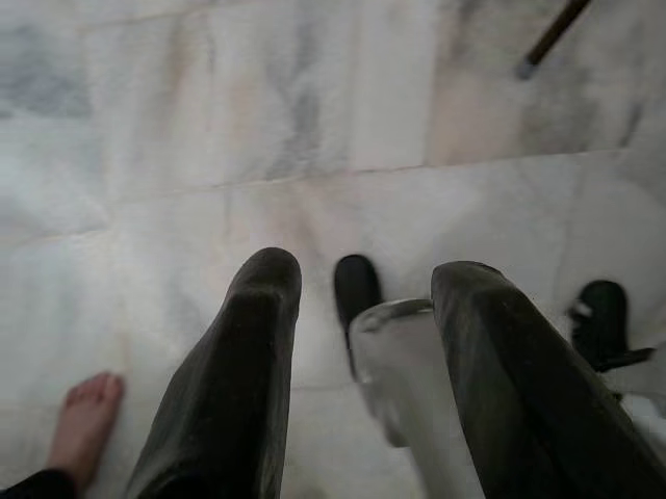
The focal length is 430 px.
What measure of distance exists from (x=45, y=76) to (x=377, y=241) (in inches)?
22.85

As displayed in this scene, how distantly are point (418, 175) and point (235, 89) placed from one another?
0.30 m

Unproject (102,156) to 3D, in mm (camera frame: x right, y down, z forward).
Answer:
(-363, -141, 650)

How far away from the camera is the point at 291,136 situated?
633mm

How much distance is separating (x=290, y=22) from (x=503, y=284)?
66.0 centimetres

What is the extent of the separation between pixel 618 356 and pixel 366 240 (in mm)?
395

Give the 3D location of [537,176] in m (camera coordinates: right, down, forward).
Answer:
(0.296, -0.104, 0.615)

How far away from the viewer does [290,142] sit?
2.077 feet

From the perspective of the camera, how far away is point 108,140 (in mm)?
649

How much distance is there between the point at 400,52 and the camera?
62.5 cm

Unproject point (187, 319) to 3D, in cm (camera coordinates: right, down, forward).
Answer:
(-22.8, 11.2, 64.5)

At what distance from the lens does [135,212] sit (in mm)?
648

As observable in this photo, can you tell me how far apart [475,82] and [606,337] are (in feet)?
1.36

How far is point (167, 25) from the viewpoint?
643 millimetres

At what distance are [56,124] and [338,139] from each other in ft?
1.46

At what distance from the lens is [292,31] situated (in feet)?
2.07

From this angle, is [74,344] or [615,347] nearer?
[615,347]

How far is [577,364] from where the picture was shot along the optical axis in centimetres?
6.3

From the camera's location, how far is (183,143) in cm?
64.2
